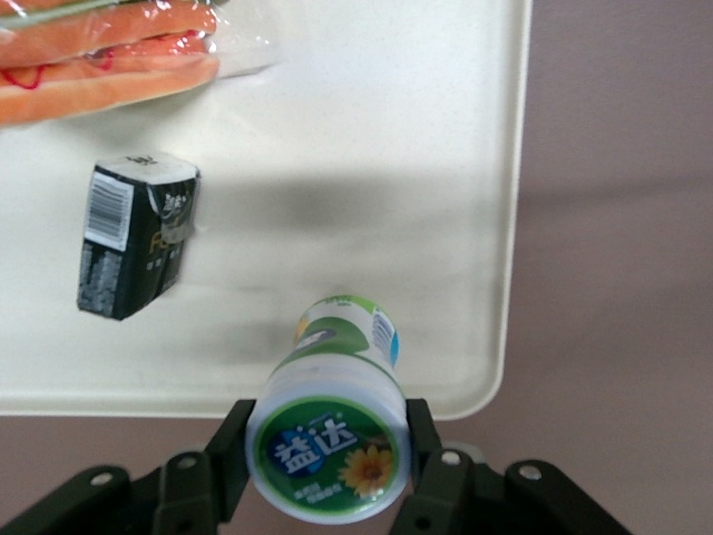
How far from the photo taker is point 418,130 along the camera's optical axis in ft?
0.722

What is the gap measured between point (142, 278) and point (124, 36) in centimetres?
10.5

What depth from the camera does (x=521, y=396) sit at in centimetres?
27.2

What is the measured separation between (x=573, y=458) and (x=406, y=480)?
8.16 inches

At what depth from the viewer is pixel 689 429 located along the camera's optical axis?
273mm

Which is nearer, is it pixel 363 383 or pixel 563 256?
pixel 363 383

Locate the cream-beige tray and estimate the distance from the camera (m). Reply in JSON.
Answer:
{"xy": [368, 166], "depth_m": 0.228}

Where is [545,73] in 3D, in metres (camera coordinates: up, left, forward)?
(0.096, -0.090, 0.208)

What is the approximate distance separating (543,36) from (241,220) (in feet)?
0.591

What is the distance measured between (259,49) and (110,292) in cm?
13.7

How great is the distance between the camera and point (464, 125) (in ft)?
0.713

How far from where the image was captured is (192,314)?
26.4 cm

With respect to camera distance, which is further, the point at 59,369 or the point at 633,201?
the point at 59,369

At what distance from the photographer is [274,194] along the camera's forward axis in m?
0.236

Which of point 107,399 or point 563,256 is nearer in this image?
point 563,256

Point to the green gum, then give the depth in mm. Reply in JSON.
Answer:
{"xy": [331, 418], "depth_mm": 130}

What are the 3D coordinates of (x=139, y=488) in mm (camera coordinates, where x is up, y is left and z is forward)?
(-54, 54, 104)

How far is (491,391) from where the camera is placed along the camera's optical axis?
262mm

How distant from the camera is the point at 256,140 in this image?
0.227m
